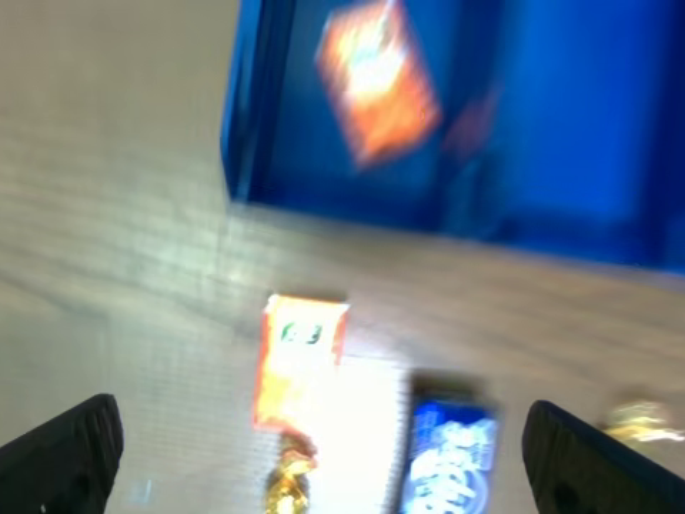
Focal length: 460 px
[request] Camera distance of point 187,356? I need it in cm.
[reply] 24.2
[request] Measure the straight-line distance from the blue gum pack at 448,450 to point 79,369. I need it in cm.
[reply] 19.6
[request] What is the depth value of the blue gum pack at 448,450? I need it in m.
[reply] 0.231
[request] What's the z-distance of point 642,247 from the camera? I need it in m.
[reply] 0.255
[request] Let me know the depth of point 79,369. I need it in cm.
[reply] 23.7
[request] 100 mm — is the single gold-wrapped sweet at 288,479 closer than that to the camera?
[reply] No.
